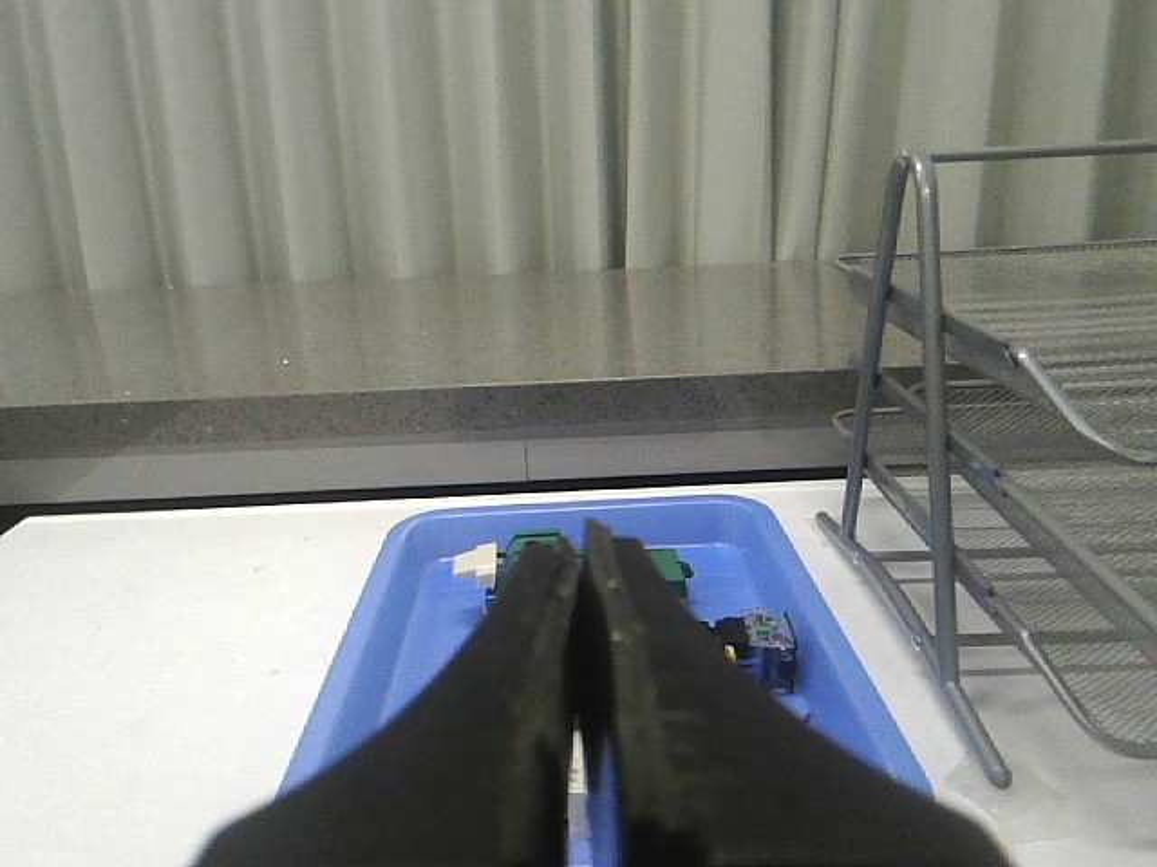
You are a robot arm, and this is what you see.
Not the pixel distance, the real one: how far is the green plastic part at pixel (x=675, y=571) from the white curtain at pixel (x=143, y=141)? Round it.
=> 105 centimetres
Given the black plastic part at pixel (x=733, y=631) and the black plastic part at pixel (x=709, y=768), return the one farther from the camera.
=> the black plastic part at pixel (x=733, y=631)
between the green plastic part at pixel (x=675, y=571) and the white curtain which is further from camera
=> the white curtain
